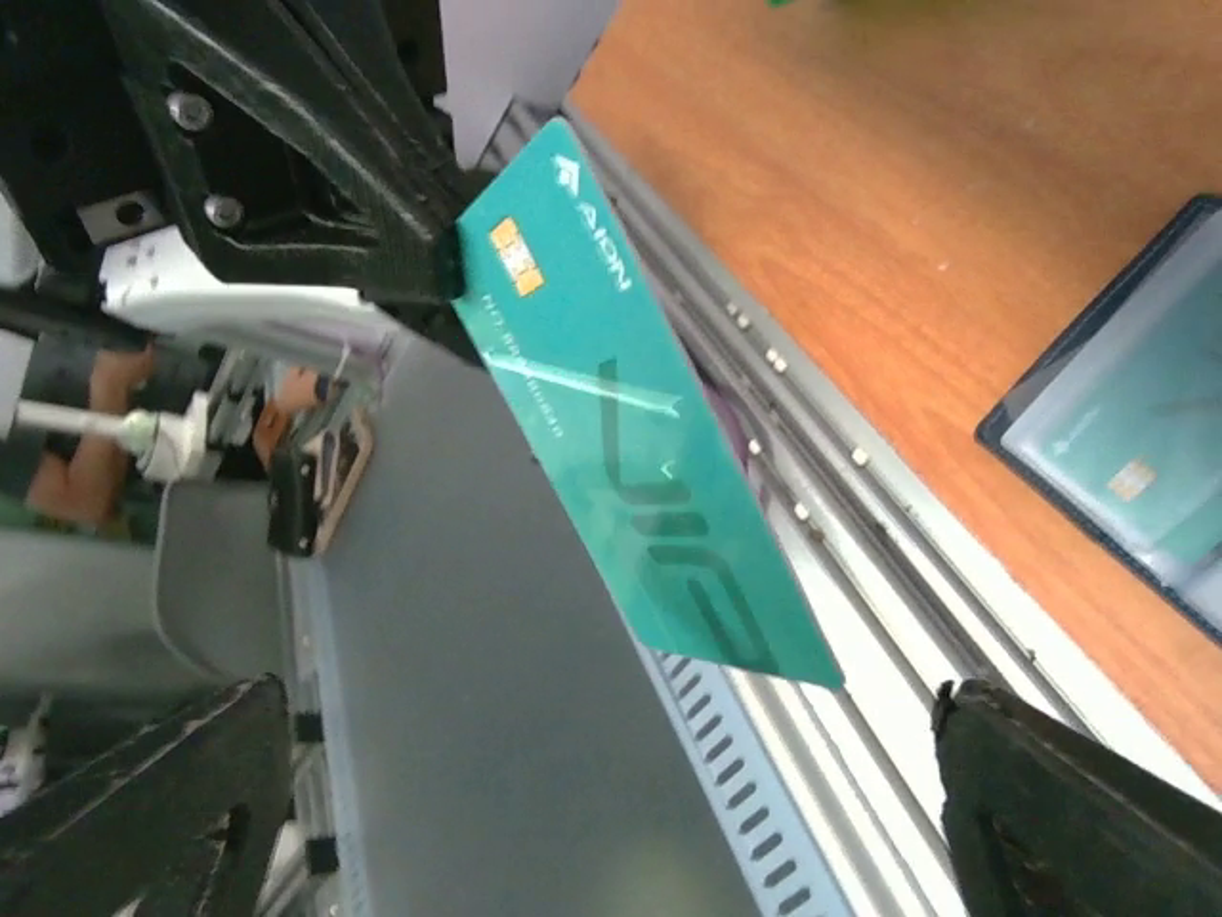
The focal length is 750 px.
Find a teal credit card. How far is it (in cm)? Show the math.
Pixel: (583, 354)
Opposite edges: (495, 182), (738, 665)
Size in pixels = √((738 - 495)² + (665 - 182)²) = 541 px
Physical size ≈ 8.1 cm
Distance = focal length × physical size / size in pixels = 750 × 8.1 / 541 = 11.2 cm
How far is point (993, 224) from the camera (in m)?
0.293
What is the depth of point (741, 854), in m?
0.320
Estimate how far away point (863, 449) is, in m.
0.322
